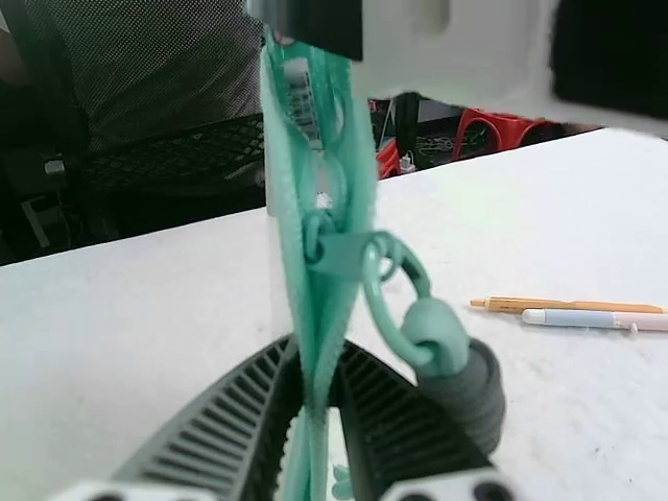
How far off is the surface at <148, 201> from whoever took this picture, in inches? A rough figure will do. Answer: 34 in.
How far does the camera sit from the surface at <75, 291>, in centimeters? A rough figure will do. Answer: 40 cm.
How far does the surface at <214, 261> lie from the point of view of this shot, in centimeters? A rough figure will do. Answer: 43 cm.
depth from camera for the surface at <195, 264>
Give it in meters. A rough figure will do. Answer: 0.43 m.
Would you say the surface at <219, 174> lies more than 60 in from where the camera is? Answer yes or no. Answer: No.
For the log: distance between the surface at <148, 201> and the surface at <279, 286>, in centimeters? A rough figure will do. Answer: 57 cm.
